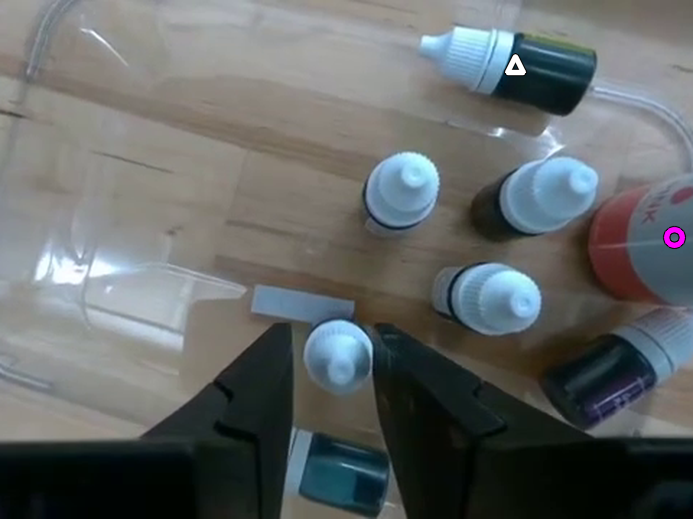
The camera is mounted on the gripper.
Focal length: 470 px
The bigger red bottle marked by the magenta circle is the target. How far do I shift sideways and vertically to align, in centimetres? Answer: right: 7.8 cm; up: 2.3 cm
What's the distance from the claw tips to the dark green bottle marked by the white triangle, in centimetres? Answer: roughly 9.5 cm
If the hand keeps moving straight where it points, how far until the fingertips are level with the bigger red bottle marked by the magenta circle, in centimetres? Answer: roughly 0.7 cm
